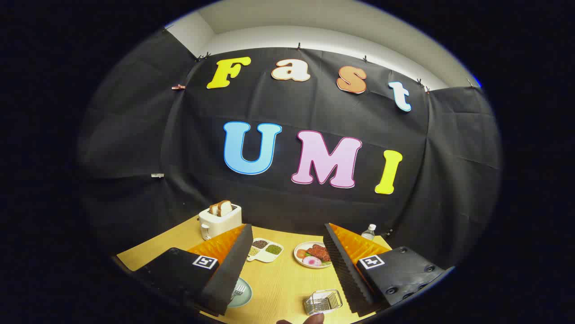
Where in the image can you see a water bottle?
(368, 232)

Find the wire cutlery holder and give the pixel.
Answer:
(322, 301)

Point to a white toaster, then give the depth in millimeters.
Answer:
[218,221], 504 millimeters

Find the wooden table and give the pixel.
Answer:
(278, 279)

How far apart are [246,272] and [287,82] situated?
3.458ft

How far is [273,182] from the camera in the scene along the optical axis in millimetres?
788

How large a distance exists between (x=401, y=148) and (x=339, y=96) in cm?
52.8

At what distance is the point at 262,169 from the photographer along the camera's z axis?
0.778 meters

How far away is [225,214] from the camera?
581 mm

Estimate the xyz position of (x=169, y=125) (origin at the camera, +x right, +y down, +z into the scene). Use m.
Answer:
(-0.882, -0.354, 0.750)

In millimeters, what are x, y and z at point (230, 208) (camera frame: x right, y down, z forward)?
(-289, 220, 632)

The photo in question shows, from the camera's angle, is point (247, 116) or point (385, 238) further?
point (385, 238)

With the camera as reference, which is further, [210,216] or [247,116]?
[247,116]

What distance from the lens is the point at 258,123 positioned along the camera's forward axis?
744 mm

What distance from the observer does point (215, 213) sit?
56.5cm

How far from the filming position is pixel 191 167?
2.614 feet

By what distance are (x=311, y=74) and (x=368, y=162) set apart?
2.207ft

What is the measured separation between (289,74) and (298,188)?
30.02 inches

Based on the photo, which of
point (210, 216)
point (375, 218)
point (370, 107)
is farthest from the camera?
point (375, 218)

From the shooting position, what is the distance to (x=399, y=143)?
0.726 meters

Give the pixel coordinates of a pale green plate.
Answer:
(245, 296)

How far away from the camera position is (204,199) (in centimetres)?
84.3
